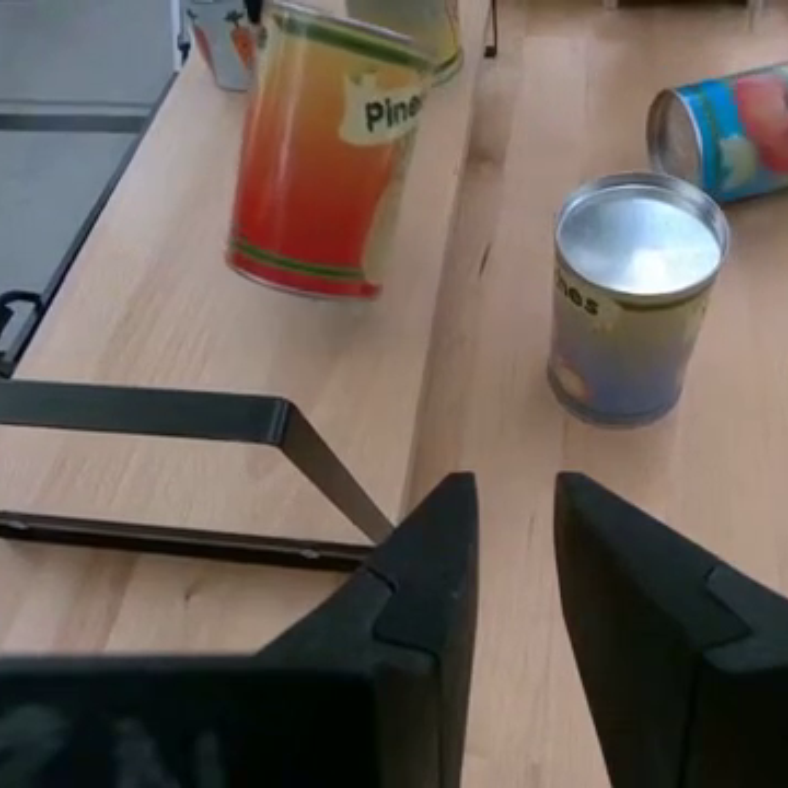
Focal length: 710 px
How far are the pincers' tips from the orange can at <342, 68>, in millimeters? Roughly is fine. 194 millimeters
Compute the distance between the fingertips and the blue-labelled can at <756, 132>. (Unit: millimeters) Roughly is fine. 321 millimeters
Break down the path from the hand to the silver-topped can at <640, 222> into its three gripper-frame parts. (Unit: millimeters) Roughly is fine. 63 millimeters to the right / 21 millimeters up / 195 millimeters forward
